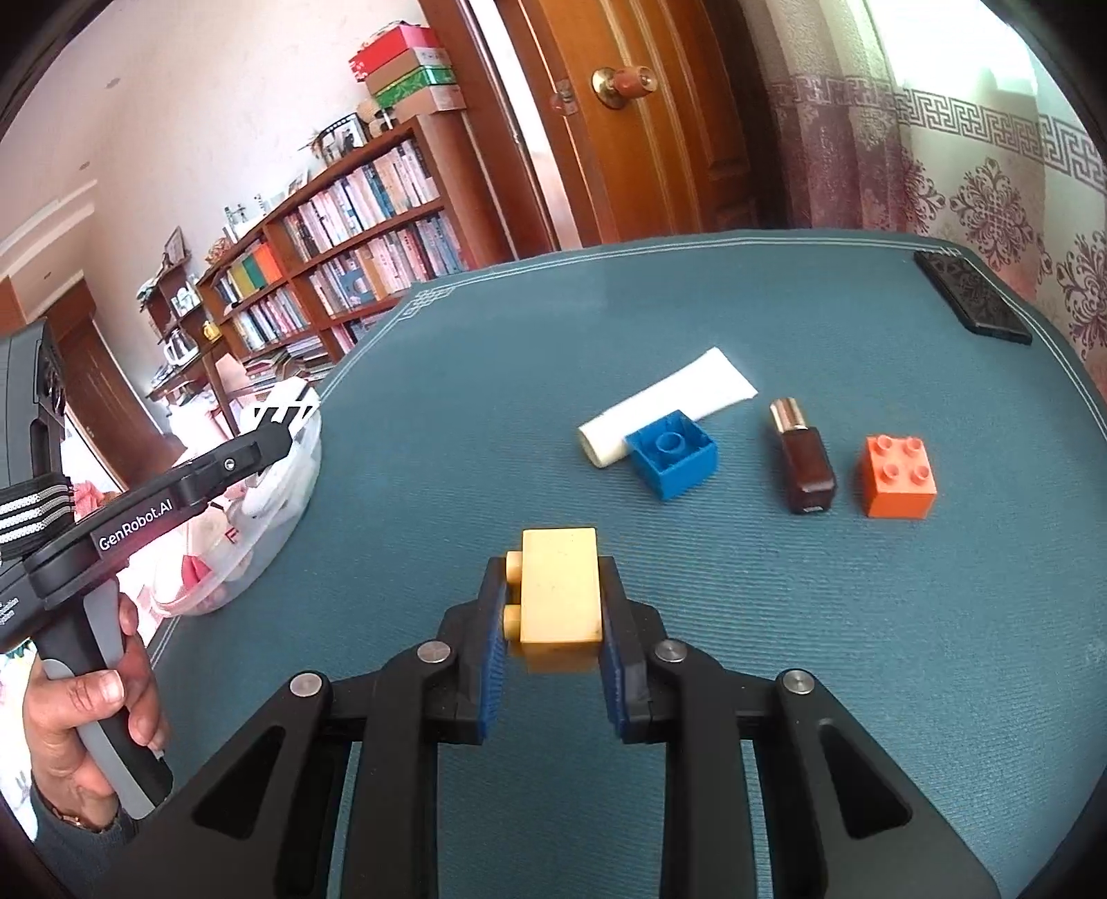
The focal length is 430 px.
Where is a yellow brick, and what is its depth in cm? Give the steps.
Pixel: (559, 585)
Edge pixels: (521, 588), (599, 586)
Apparent span = sqrt((599 - 521)**2 + (588 - 586)**2) = 78 px
Real span ~ 1.9 cm
Depth = focal length * real span / apparent span = 430 * 1.9 / 78 = 10.5 cm
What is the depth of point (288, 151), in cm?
110.0
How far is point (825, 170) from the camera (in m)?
0.407
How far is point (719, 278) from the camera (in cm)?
33.5
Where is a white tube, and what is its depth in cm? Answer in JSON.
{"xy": [665, 409], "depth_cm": 21.1}
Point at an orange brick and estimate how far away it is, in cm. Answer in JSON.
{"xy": [898, 476], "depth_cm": 13.3}
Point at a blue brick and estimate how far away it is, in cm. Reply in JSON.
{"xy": [672, 460], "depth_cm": 18.6}
